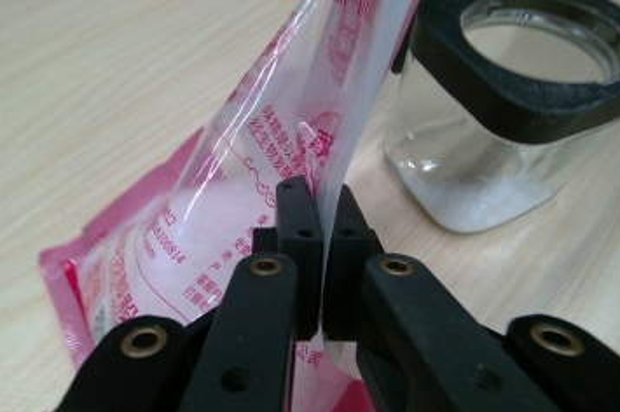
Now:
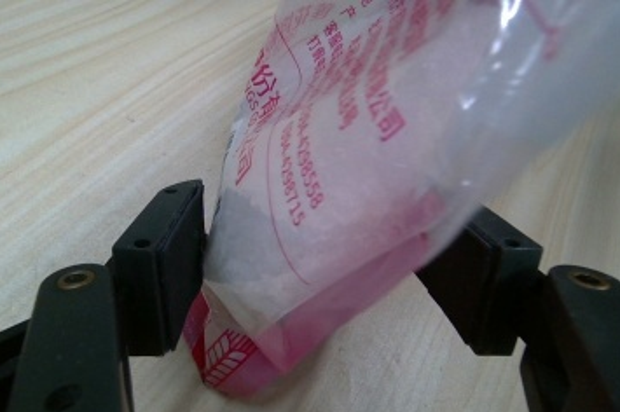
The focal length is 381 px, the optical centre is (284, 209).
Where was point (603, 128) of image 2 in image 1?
out of view
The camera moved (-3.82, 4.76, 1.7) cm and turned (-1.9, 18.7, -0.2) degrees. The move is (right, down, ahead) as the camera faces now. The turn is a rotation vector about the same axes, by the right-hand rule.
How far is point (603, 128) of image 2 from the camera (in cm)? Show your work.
Match in image 1: out of view, so can't triangulate
Estimated depth ≈ 23.2 cm
